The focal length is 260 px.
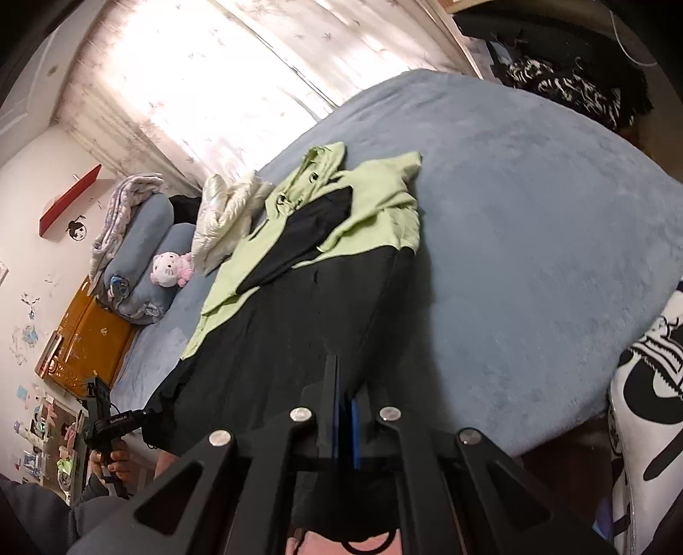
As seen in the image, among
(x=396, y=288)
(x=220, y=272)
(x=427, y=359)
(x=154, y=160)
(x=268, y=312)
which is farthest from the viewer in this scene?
(x=154, y=160)

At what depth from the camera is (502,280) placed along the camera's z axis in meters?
0.18

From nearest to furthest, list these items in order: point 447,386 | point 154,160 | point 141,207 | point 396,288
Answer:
point 447,386, point 396,288, point 141,207, point 154,160

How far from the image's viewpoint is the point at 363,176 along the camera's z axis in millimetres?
427

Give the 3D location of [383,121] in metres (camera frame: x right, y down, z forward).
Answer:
(0.113, -0.476, 0.604)

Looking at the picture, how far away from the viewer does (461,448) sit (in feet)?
0.20

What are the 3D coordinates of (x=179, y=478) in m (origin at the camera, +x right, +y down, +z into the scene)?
(-0.044, 0.050, 0.047)

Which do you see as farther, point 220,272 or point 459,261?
point 220,272

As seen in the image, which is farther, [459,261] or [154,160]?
[154,160]

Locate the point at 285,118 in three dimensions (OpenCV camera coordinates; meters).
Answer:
(-0.326, -1.008, 1.235)

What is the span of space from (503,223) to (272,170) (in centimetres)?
108.9

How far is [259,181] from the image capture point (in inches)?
29.89

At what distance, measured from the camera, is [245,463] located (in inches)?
2.45

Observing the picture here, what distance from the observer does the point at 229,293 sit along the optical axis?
499 millimetres

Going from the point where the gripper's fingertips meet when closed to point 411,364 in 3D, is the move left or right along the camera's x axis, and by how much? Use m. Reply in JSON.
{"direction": "right", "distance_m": 0.052}

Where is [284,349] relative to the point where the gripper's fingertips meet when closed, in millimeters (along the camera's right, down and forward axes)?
(-67, 28, 160)

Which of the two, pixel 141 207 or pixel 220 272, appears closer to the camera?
pixel 220 272

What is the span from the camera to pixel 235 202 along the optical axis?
2.253 feet

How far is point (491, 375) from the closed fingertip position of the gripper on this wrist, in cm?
10.2

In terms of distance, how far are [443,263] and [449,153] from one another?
0.731 feet

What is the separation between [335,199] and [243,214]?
1.235ft

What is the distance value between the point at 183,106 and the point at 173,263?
1019 mm

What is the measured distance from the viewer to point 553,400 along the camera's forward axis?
0.362 ft

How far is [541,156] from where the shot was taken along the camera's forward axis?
0.700 feet

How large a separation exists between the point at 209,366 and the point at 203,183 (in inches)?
61.34

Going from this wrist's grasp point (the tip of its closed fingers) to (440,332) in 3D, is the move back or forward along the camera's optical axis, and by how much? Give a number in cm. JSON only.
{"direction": "forward", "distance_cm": 6.4}

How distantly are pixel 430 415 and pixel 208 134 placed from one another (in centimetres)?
174.3
